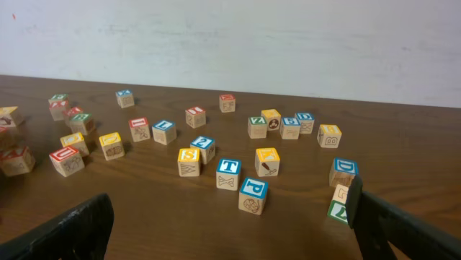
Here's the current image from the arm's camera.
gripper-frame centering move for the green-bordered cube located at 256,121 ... Right 0.049 m / down 0.092 m.
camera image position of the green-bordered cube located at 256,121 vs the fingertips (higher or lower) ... Higher.
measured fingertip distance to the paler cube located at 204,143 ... 0.272 m.
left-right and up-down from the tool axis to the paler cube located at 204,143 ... Left 0.039 m / down 0.100 m.
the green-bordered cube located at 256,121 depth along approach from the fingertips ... 0.318 m.
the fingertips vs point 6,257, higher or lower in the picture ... Higher.
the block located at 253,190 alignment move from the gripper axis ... Right 0.030 m / down 0.112 m.
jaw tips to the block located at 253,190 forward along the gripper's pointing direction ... 0.154 m.
